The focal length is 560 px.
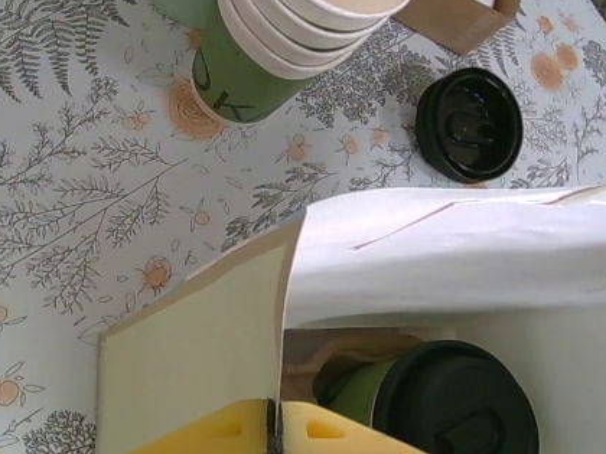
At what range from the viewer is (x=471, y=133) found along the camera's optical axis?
465mm

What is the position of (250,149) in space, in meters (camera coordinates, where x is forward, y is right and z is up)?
(0.394, -0.038, 0.055)

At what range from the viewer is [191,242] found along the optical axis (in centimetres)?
35.8

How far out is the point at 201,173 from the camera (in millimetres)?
373

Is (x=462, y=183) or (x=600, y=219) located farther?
(x=462, y=183)

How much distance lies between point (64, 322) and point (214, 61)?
17.5cm

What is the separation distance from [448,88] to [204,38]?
20.1 cm

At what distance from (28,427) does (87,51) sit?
0.233 meters

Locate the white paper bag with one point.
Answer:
(188, 355)

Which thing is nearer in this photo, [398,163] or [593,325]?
[593,325]

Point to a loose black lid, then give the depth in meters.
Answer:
(471, 123), 0.466 meters

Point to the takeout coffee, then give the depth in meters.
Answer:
(453, 418), 0.269 meters

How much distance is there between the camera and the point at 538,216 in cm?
17.1

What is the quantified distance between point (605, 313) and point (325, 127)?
23.3cm

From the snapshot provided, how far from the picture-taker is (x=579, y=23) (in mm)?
610

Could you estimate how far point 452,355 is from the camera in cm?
28.1

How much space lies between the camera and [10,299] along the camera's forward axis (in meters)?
0.302

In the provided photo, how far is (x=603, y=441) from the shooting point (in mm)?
259

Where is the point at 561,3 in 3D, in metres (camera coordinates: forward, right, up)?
(0.606, 0.272, 0.236)

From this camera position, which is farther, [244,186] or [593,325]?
[244,186]
